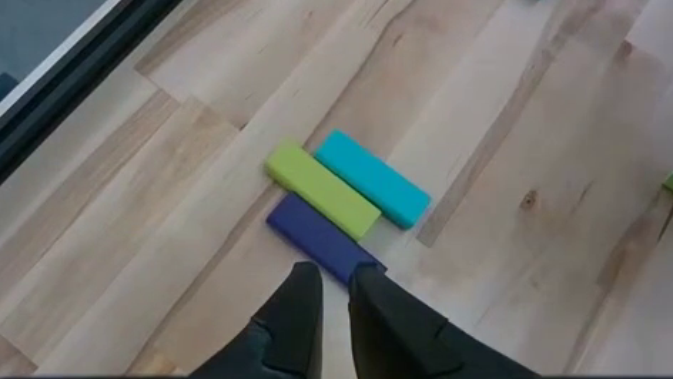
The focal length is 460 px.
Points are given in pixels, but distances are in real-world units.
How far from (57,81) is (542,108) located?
0.33 meters

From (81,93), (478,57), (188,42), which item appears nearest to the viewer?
(81,93)

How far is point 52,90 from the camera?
27.8 cm

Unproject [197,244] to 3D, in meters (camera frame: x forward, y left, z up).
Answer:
(0.280, 0.087, -0.034)

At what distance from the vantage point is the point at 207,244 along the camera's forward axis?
0.28 m

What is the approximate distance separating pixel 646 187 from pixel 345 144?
21.0 cm

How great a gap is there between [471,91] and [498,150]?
0.05 meters

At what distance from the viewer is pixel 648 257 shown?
31.8cm

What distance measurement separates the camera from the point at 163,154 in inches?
11.52

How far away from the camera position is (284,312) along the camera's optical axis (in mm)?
76

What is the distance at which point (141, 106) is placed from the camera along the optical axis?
30.0 centimetres

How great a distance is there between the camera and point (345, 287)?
28.5 centimetres

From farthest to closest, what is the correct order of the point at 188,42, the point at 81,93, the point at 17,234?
the point at 188,42, the point at 81,93, the point at 17,234

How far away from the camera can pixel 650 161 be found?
338 millimetres

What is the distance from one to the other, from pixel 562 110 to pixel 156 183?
0.28 m

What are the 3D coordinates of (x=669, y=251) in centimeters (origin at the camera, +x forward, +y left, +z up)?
(32.1, -21.8, -4.1)

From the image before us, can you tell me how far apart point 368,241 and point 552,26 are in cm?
21.8

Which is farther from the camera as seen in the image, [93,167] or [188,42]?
[188,42]

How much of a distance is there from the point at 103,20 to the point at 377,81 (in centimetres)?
18.8

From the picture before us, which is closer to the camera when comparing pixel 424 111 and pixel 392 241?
pixel 392 241

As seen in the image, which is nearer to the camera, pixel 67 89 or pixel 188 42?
pixel 67 89

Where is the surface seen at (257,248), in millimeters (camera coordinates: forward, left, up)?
(284, 50, -37)

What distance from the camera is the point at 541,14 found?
362 millimetres
